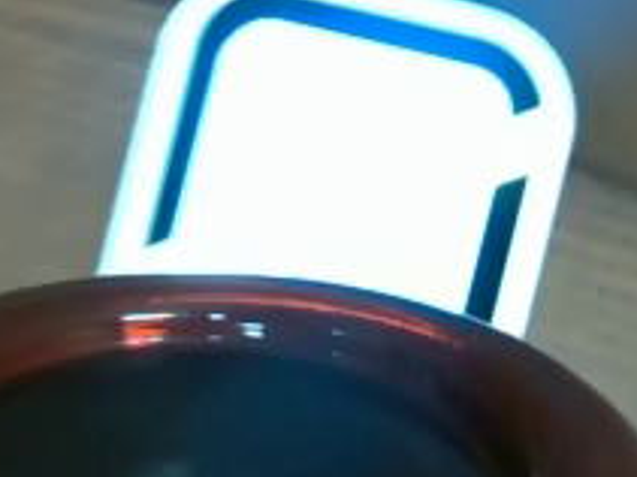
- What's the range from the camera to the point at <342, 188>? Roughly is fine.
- 0.20m
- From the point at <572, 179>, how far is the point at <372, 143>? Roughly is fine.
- 0.11m
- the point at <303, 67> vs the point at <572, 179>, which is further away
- The point at <572, 179>
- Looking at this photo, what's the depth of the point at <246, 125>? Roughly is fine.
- 0.21m
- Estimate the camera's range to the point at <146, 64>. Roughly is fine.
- 0.30m
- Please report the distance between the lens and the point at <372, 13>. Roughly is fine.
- 0.21m
